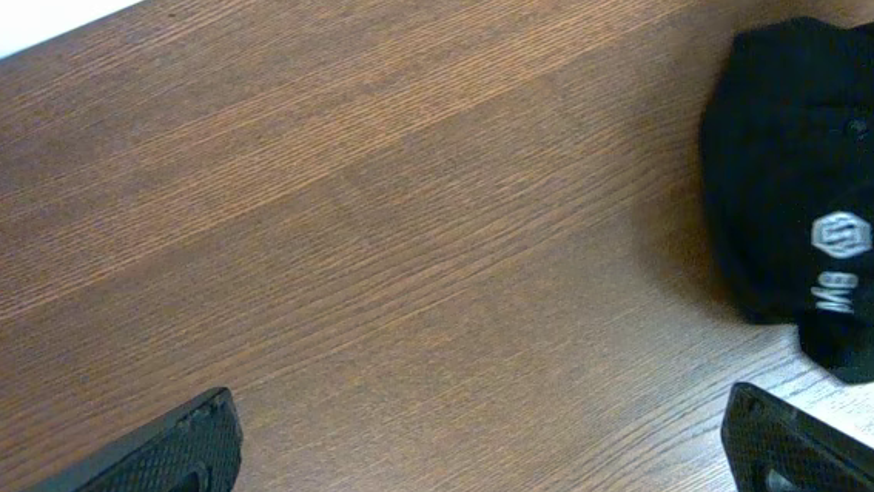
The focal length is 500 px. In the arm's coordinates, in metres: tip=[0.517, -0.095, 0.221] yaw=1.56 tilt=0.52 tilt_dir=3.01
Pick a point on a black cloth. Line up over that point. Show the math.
Black cloth: at (839, 127)
Going straight down, the gripper lands at: (459, 308)
Offset right in the picture ≈ 0.210 m
Offset up in the picture ≈ 0.107 m
Picture right, in the arm's axes = (cos(yaw), sin(yaw)) = (cos(1.56), sin(1.56)) = (0.011, 1.000)
Picture up, in the arm's axes = (-sin(yaw), cos(yaw)) = (-1.000, 0.011)
Move = offset right × picture right + offset up × picture up = 0.210 × (0.011, 1.000) + 0.107 × (-1.000, 0.011) = (-0.105, 0.211) m
New position = tip + move = (0.517, -0.095) + (-0.105, 0.211) = (0.412, 0.116) m
Length of the move = √((-0.105)² + 0.211²) = 0.236 m
Lined up to begin with (within 0.02 m)? 0.236 ≥ 0.02, so no
